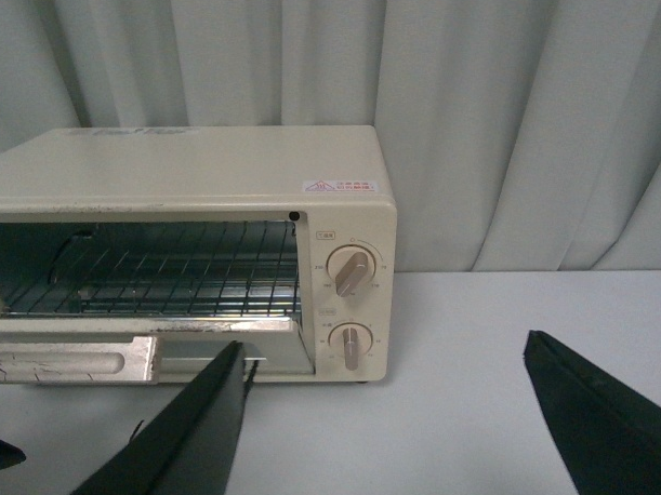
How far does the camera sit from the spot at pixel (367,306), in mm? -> I'd estimate 338 mm.
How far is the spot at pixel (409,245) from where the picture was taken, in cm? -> The camera is 55.6 cm from the spot at pixel (409,245).
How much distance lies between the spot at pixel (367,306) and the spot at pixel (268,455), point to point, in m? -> roughly 0.147 m
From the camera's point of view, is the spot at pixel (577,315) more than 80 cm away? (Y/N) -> N
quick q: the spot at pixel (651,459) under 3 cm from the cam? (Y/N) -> N
